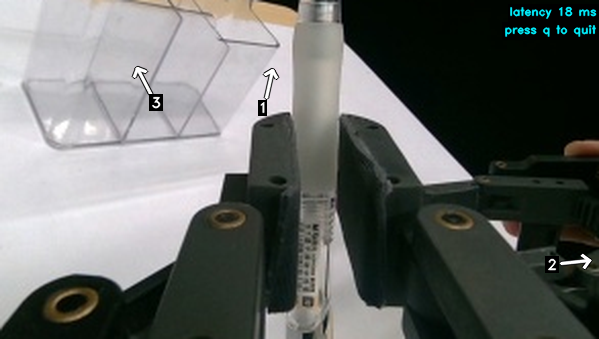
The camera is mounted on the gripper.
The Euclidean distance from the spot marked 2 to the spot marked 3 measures 22.0 cm.
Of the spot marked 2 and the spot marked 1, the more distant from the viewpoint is the spot marked 1.
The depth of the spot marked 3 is 23.2 cm.
